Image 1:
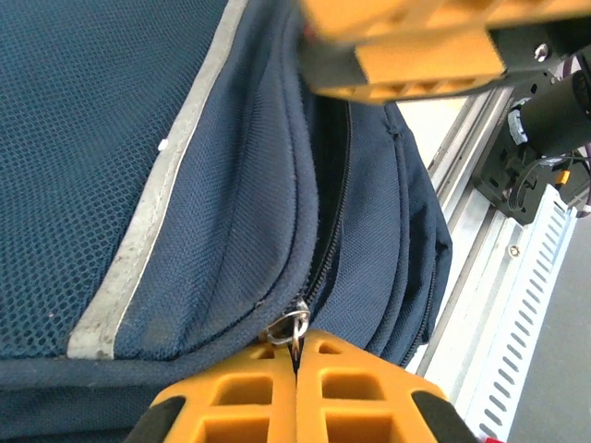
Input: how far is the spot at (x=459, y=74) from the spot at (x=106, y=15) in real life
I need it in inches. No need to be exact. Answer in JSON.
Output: {"value_in": 5}
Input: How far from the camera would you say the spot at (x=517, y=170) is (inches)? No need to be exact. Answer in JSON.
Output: {"value_in": 13}
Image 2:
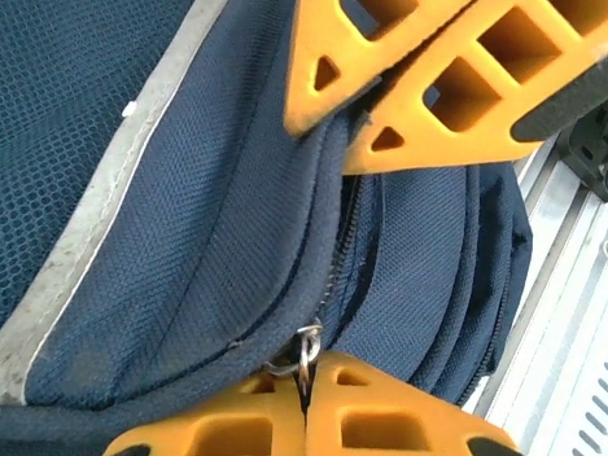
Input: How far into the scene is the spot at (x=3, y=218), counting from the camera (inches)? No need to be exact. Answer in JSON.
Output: {"value_in": 3}
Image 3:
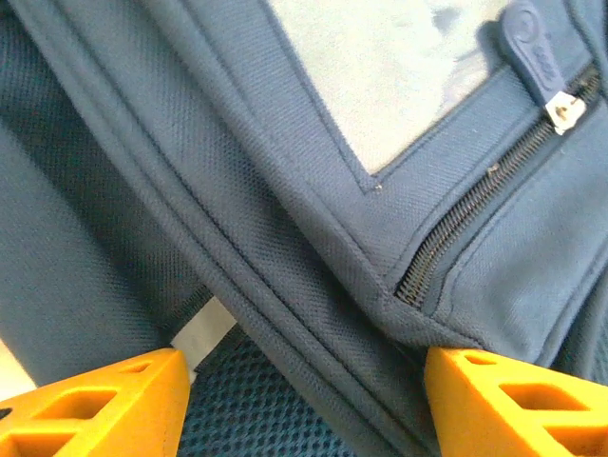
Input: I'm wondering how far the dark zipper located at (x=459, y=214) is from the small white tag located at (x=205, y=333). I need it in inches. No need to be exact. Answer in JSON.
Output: {"value_in": 3}
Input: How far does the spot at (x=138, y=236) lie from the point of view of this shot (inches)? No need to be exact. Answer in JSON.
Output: {"value_in": 4}
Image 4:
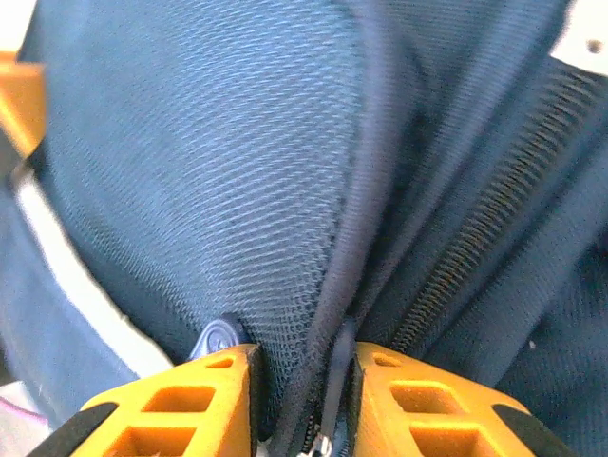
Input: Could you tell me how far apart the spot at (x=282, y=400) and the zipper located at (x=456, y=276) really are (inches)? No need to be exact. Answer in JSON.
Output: {"value_in": 2}
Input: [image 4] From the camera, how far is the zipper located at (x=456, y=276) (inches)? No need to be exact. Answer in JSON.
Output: {"value_in": 4}
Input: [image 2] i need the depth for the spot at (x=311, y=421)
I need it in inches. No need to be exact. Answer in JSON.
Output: {"value_in": 3}
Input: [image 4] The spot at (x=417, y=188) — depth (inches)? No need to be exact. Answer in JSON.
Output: {"value_in": 3}
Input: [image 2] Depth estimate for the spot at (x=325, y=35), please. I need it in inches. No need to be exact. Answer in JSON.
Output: {"value_in": 3}
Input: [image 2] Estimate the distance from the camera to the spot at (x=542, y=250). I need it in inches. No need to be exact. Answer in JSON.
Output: {"value_in": 12}
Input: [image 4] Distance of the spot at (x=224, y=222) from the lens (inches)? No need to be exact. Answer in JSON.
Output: {"value_in": 4}
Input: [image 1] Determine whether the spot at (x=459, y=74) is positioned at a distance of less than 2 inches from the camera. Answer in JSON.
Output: {"value": false}
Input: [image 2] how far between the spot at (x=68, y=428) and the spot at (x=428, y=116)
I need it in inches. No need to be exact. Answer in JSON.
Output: {"value_in": 3}
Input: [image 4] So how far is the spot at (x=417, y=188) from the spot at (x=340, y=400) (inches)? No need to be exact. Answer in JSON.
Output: {"value_in": 2}
